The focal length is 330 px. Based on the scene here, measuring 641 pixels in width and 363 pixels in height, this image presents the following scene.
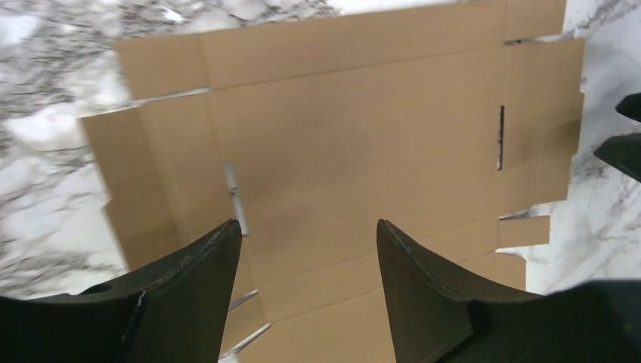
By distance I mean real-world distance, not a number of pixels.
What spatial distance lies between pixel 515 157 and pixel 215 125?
0.731ft

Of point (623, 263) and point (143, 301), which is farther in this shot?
point (623, 263)

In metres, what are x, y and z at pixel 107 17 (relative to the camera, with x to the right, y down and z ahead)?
(-0.108, -0.084, 0.162)

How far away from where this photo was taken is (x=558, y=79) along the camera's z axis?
249mm

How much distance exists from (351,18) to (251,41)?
61 millimetres

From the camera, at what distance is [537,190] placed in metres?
0.27

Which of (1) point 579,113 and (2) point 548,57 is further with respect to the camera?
(1) point 579,113

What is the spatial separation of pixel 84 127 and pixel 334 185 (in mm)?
145

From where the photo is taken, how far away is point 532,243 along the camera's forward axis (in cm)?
28.4

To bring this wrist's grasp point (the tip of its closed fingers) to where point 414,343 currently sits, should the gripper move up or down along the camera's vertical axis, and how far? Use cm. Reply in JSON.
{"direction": "down", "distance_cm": 2.5}

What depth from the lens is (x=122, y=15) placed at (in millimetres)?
163

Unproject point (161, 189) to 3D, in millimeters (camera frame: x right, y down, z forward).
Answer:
(-94, 2, 188)

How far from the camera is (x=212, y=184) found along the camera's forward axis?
0.20m

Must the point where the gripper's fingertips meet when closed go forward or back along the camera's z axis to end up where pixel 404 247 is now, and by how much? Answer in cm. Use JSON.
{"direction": "back", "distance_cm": 4.3}

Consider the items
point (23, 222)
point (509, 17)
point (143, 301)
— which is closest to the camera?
point (143, 301)

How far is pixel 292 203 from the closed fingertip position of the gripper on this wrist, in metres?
0.07

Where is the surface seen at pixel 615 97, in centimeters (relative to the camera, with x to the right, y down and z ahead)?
(24.4, -7.3, 27.0)

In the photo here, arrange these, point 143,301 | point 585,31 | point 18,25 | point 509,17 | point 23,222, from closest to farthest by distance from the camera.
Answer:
point 143,301
point 18,25
point 23,222
point 509,17
point 585,31

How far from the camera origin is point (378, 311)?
10.00 inches

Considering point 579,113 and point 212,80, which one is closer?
point 212,80

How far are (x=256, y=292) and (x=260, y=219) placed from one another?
0.05 m

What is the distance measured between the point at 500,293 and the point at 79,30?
207 mm

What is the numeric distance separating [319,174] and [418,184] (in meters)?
0.07

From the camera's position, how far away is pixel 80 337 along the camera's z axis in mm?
52

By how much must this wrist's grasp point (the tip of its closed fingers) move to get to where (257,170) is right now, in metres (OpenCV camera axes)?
(-0.033, -0.028, 0.052)

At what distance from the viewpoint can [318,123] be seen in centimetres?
20.5

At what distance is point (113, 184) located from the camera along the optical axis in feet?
0.59
